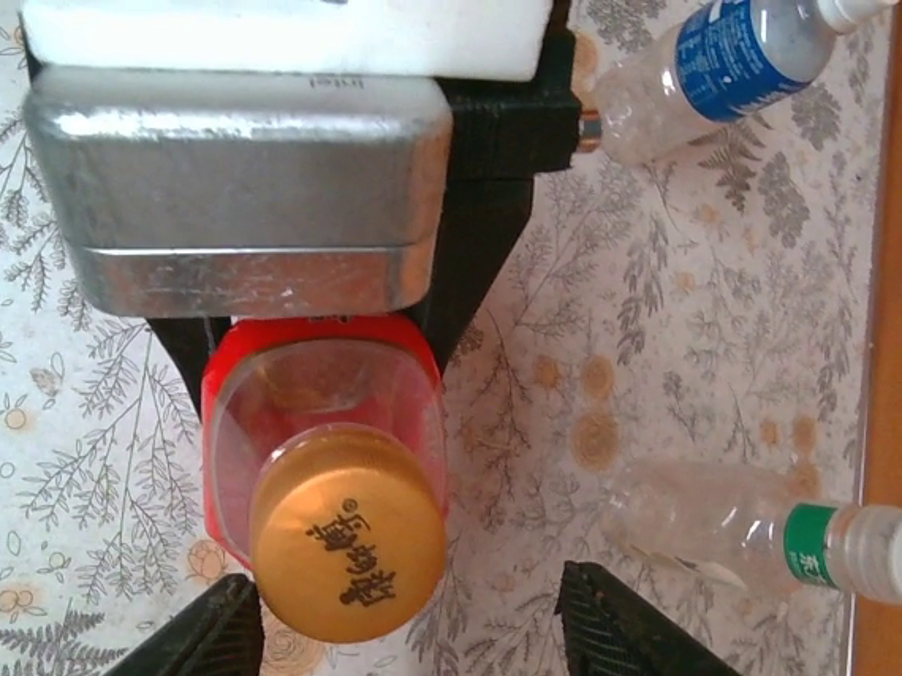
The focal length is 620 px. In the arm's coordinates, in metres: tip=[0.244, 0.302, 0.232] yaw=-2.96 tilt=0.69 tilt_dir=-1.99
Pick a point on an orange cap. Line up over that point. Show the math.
Orange cap: at (350, 554)
Going straight down, the gripper lands at: (410, 592)
Offset right in the picture: about -0.011 m
Offset up in the picture: about 0.007 m
Picture right, in the arm's axes = (cos(yaw), sin(yaw)) = (cos(-2.96), sin(-2.96)) = (-0.984, -0.181)
Picture up, in the arm's axes = (-sin(yaw), cos(yaw)) = (0.181, -0.984)
Move = offset right * picture right + offset up * picture up = -0.011 * (-0.984, -0.181) + 0.007 * (0.181, -0.984) = (0.012, -0.005) m
New position = tip + move = (0.244, 0.302) + (0.012, -0.005) = (0.256, 0.297) m
Distance to move = sqrt(0.012^2 + (-0.005)^2) = 0.013 m
Lined up to begin with (within 0.02 m)? 0.013 < 0.02, so yes
